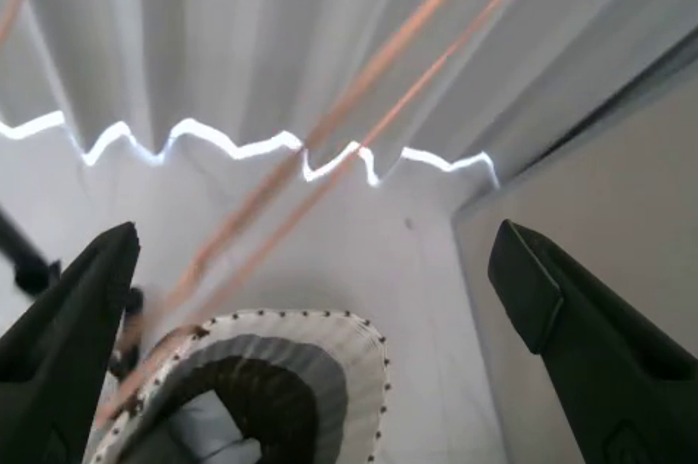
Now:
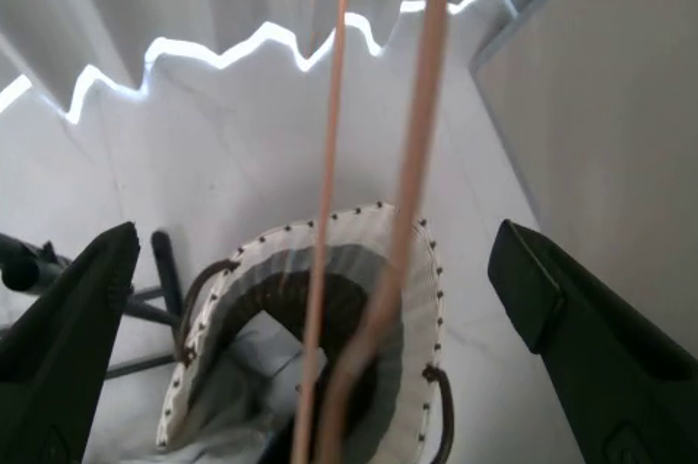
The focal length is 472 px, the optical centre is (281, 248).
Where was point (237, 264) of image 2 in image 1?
[206, 333]
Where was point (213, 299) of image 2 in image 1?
[175, 359]
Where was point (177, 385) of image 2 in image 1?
[116, 434]
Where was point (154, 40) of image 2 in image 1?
[183, 119]
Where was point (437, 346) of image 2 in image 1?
[370, 458]
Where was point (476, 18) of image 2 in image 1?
[465, 180]
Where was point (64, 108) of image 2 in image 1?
[85, 150]
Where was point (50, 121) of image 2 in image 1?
[68, 158]
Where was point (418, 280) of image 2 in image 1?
[366, 393]
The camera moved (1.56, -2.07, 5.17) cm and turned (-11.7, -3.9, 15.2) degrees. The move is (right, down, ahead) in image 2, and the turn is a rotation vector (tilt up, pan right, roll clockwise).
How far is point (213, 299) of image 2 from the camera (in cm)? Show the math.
Same point in image 1: (175, 359)
Lens distortion: small
Without the rotation = (175, 359) rotated by (11.7, 3.9, -15.2) degrees = (230, 280)
Parallax in y = 280 - 299 = -19 px
Pixels from centre = 280 - 248 = 32 px
Depth = (focal length * move down - pixels from centre * move ahead) / parallax = (472 * (-2.07) - 32 * 5.17) / (-19) = (-977.04 - 165.44) / (-19) = -1142.48 / (-19) = 60.1 cm
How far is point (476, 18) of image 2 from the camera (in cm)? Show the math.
Same point in image 1: (465, 180)
Lens distortion: small
Without the rotation = (465, 180) rotated by (11.7, 3.9, -15.2) degrees = (476, 18)
Parallax in x = 476 - 476 = 0 px, too small to triangulate
Depth: about 120.3 cm
